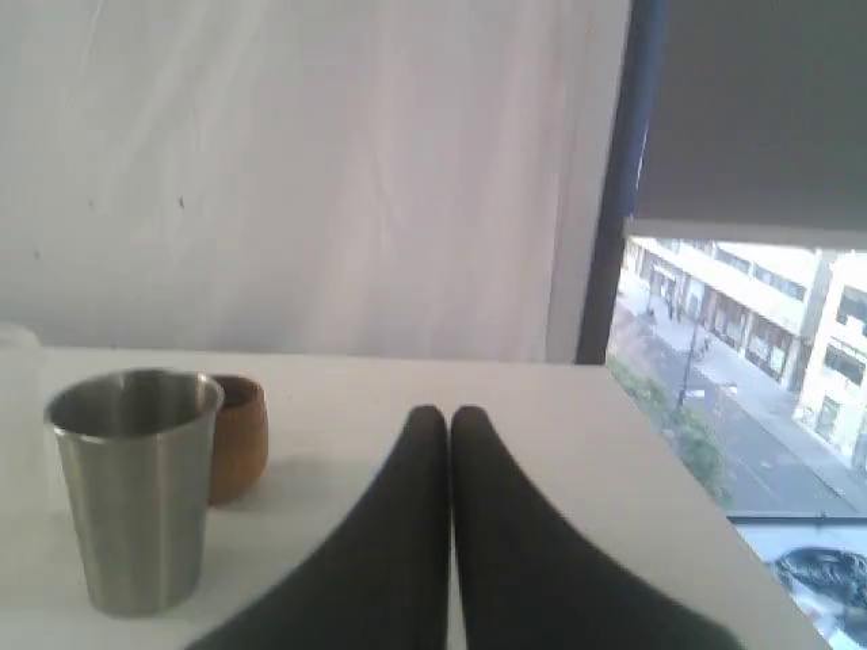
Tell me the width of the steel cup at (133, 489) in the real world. Somewhere near 0.085 m.
